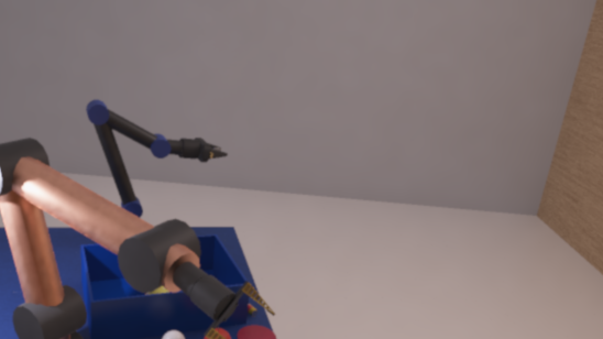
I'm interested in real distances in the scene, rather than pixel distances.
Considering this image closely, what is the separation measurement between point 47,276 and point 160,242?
346 millimetres

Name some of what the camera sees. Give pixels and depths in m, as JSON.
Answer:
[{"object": "coaster", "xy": [256, 338], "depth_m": 1.423}]

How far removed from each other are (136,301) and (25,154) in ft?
1.430

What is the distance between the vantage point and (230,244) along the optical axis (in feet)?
6.262

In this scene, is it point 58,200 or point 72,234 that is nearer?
point 58,200

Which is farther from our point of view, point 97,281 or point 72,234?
point 72,234

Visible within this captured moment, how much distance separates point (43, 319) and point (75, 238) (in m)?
0.696

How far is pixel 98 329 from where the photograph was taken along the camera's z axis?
1303mm

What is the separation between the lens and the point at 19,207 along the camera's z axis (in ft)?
3.730

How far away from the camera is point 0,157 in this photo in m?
1.094

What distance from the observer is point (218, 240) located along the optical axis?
1.662 m

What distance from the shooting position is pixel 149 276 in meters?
1.012

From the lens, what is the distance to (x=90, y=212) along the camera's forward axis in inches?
41.99

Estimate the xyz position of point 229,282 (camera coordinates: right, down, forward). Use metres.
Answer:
(-0.206, 0.321, 1.581)

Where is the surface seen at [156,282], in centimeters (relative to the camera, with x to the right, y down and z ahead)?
(-26.5, 20.7, 100.5)

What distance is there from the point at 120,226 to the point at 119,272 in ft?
1.983

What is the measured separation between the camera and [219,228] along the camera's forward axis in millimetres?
2023
